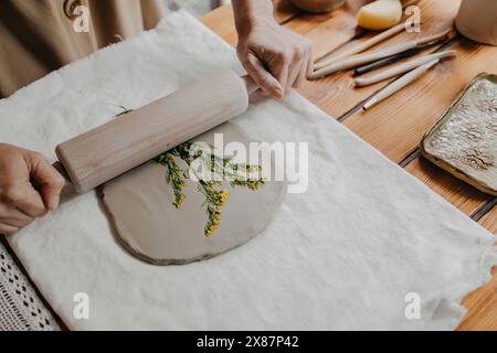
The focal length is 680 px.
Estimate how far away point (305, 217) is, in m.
0.84
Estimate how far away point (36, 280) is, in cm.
79.4
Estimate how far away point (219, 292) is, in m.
0.79
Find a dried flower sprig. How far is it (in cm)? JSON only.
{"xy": [203, 184], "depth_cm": 85.6}
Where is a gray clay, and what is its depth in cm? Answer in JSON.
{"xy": [188, 222], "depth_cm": 82.5}
